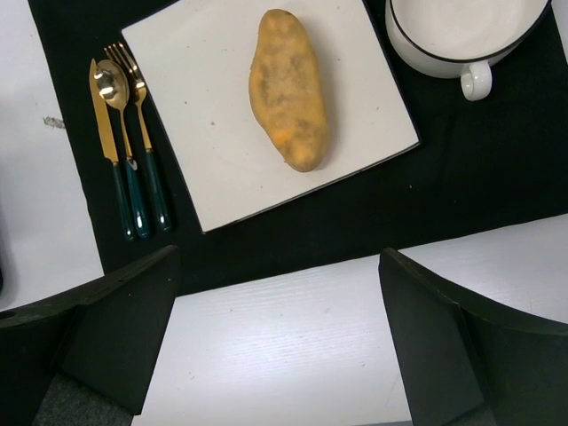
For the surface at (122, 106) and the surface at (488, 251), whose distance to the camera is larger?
The surface at (122, 106) is further.
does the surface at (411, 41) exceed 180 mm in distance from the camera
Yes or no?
yes
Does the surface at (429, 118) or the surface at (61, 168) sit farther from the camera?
The surface at (61, 168) is the farther one.
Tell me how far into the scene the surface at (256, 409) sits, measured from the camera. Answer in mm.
Depth: 363 mm.
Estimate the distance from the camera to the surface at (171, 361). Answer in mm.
About 382 mm.
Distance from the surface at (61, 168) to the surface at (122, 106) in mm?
It comes to 111 mm.
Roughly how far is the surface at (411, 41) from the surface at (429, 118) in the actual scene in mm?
It comes to 68 mm.
